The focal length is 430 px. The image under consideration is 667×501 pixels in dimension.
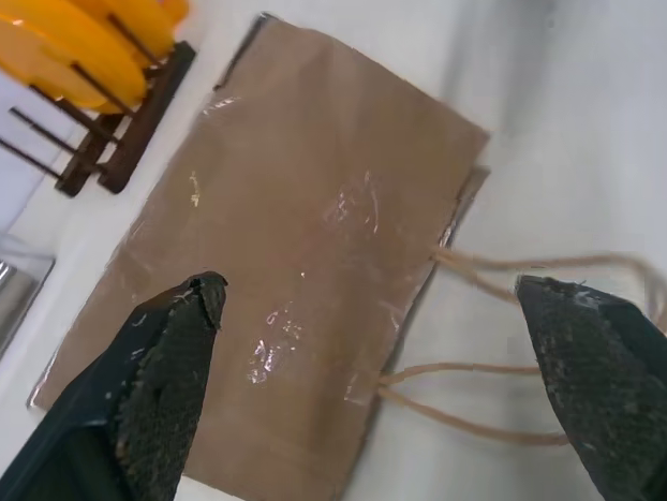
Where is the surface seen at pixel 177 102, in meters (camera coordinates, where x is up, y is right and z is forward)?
(0.166, -0.174, 0.474)

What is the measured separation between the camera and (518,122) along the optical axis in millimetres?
227

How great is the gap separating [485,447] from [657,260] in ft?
0.321

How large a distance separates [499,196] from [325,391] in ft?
0.416

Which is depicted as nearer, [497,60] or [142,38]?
[497,60]

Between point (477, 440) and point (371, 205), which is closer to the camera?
point (477, 440)

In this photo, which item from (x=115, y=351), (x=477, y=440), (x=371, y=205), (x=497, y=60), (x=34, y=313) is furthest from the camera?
(x=34, y=313)

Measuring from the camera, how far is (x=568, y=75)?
224mm

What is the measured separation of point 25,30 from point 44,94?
0.357 ft

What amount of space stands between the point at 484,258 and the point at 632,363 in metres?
0.138

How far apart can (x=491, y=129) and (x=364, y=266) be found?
0.359 ft

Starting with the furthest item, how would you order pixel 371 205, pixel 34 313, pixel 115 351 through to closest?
pixel 34 313 > pixel 371 205 > pixel 115 351

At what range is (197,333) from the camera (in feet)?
0.282

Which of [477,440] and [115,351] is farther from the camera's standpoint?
[477,440]

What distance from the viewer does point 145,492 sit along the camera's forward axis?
6.2 centimetres

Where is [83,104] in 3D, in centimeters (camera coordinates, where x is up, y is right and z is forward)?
(16.9, -28.9, 48.8)

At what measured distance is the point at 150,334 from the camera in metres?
0.070

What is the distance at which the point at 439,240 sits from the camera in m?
0.212

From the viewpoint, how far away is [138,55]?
479 mm

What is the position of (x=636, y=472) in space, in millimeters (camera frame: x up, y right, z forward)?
(-33, 45, 63)

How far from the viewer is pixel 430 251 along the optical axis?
209 millimetres

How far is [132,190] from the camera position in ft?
1.426

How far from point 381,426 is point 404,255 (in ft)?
0.258
